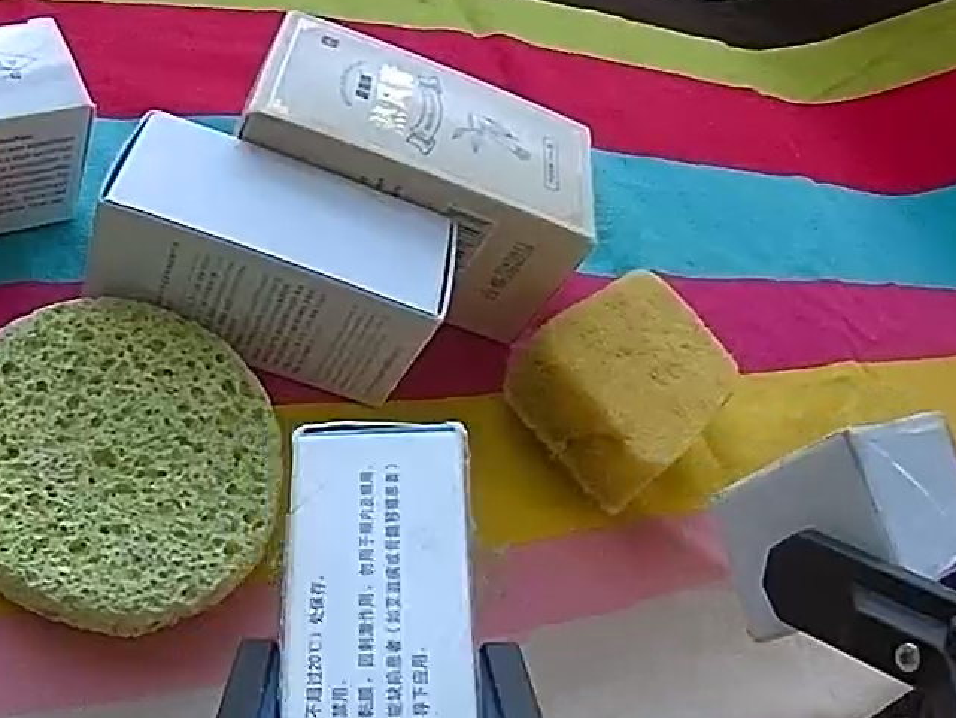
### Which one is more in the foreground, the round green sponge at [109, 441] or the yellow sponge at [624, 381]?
The round green sponge.

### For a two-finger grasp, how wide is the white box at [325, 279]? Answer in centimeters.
4.8 centimeters.

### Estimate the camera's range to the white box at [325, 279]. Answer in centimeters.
20.3 centimeters.

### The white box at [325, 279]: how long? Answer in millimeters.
81 millimeters.

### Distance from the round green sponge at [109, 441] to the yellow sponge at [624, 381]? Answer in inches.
5.0 inches.

